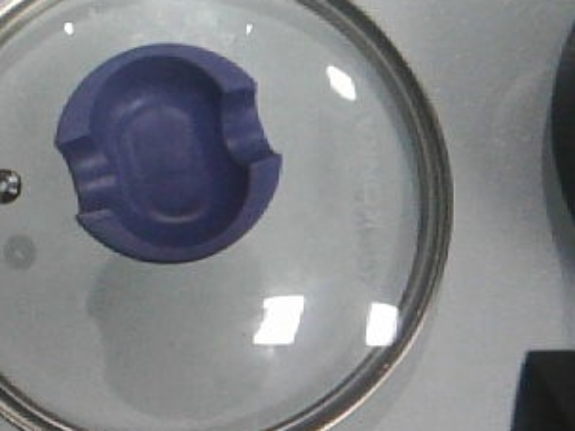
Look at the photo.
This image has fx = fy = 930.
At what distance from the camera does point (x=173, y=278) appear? Roughly 0.296 metres from the viewpoint.
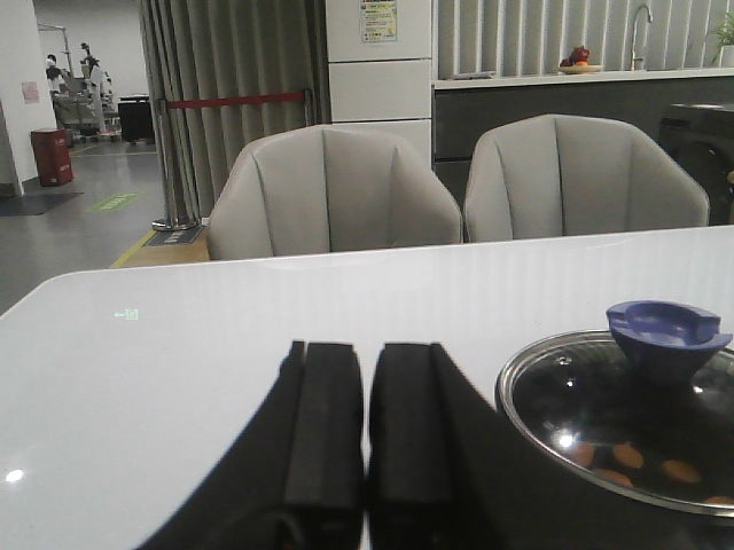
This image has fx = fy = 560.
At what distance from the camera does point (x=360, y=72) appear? Roughly 2.951 metres from the viewpoint.
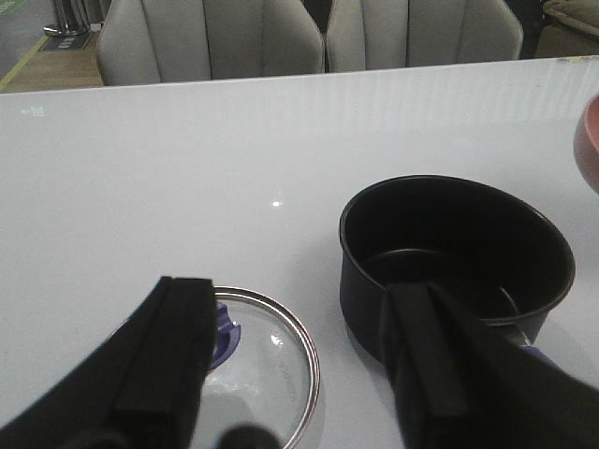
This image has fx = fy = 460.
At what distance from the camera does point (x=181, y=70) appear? Roughly 1.058 metres from the viewpoint.
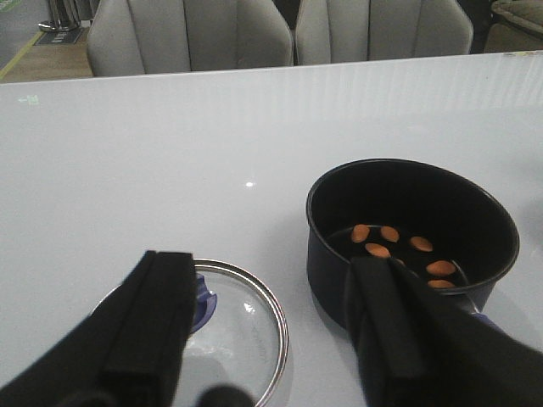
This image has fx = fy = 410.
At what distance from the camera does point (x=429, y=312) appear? Roughly 0.081 metres from the viewpoint.
